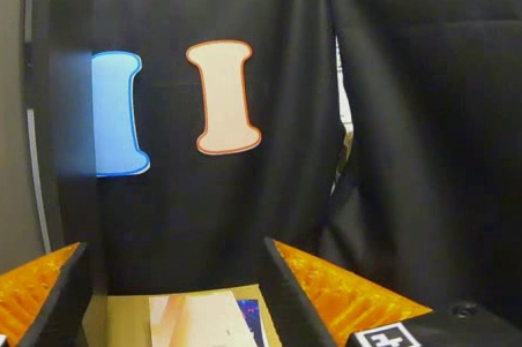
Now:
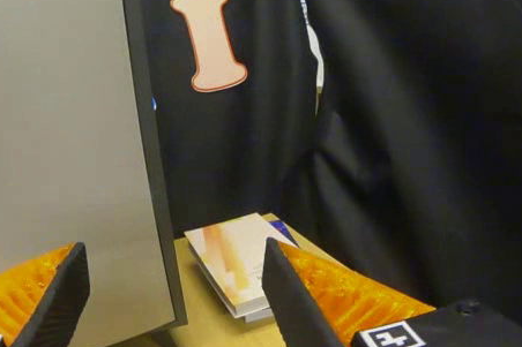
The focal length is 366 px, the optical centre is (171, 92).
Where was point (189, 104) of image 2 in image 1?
[189, 167]
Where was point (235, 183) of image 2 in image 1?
[227, 256]
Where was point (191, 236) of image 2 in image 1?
[152, 303]
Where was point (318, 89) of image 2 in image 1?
[341, 162]
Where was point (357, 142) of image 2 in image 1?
[369, 224]
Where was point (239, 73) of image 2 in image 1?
[252, 137]
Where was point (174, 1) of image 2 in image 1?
[191, 52]
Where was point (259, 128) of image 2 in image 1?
[266, 199]
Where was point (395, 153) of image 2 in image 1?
[404, 246]
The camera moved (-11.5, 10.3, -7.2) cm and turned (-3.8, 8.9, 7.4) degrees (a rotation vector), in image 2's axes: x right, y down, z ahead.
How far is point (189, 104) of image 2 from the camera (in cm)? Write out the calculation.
In image 1: (189, 167)
Lens distortion: too large to triangulate
Estimated depth ~ 94.2 cm
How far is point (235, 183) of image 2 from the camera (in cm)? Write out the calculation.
In image 1: (227, 256)
Lens distortion: too large to triangulate
Estimated depth ~ 100.4 cm
